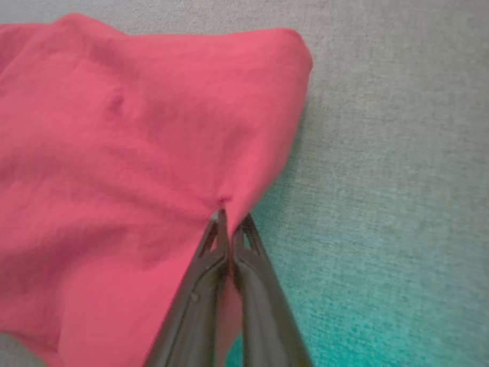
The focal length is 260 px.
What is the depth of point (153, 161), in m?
0.110
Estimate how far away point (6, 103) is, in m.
0.132
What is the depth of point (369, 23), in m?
0.145
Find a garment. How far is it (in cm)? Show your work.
Position in the image: (109, 133)
Edges: (16, 337), (150, 35)
Apparent size = sqrt((150 - 16)^2 + (337 - 35)^2) = 330 px
Real size ≈ 14.6 cm
Depth = focal length * real size / apparent size = 260 * 14.6 / 330 = 11.5 cm
